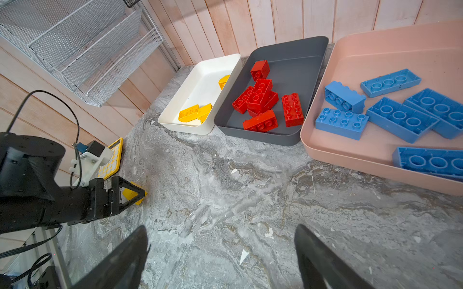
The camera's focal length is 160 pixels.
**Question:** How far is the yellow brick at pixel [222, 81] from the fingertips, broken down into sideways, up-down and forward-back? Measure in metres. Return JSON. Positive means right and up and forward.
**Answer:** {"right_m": 0.013, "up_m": 0.024, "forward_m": 0.417}

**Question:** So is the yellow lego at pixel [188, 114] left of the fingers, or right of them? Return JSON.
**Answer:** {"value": "left"}

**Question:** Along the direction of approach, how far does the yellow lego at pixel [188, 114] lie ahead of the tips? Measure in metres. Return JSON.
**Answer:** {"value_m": 0.382}

